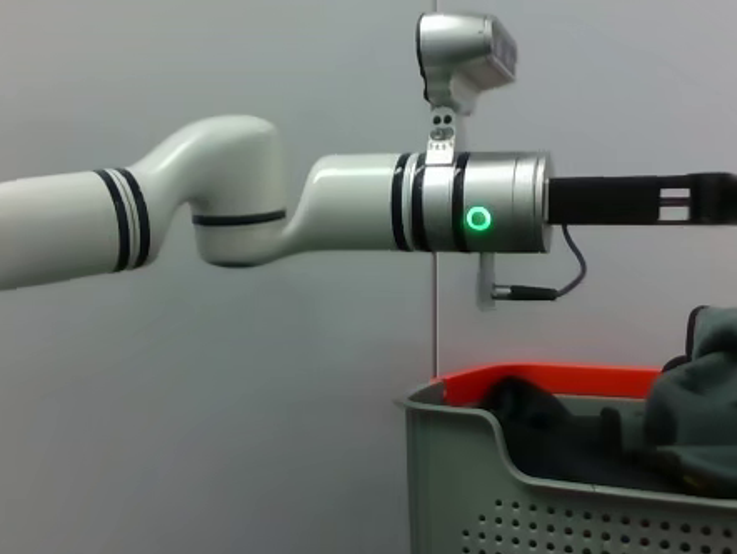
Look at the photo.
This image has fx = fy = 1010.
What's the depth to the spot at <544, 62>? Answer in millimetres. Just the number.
848
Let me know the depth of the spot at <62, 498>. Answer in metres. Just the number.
0.823
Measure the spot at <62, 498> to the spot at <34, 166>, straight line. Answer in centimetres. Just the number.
27.1
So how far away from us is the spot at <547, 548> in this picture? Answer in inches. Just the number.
23.0
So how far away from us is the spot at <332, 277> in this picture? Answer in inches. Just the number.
33.1
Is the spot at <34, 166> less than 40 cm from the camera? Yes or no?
No.
